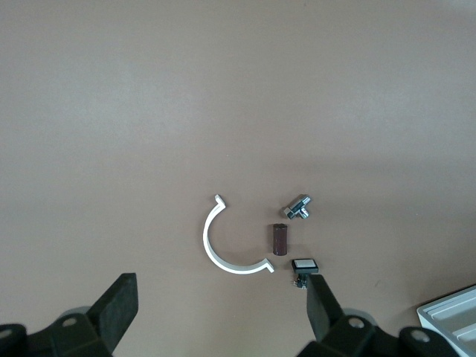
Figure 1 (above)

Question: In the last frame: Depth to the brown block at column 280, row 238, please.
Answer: 0.592 metres.

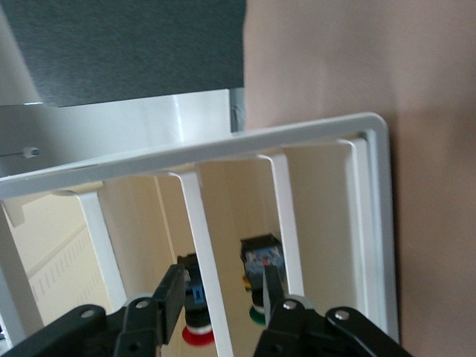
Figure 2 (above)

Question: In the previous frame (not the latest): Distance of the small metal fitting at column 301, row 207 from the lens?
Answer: 0.590 metres.

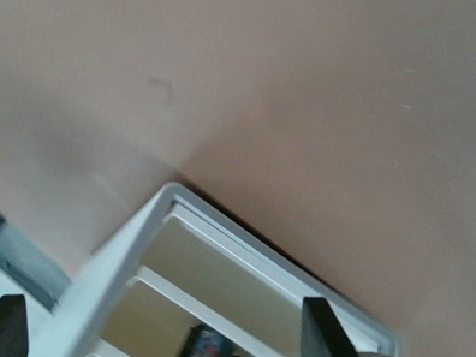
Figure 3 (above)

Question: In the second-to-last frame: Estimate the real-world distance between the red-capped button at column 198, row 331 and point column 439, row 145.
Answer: 0.249 metres.

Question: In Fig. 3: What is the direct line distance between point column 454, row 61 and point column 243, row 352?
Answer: 0.319 metres.

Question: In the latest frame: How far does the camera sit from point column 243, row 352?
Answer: 0.449 metres.

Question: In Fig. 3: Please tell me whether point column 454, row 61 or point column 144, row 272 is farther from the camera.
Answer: Point column 144, row 272.

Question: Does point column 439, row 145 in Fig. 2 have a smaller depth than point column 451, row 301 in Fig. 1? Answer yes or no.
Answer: Yes.

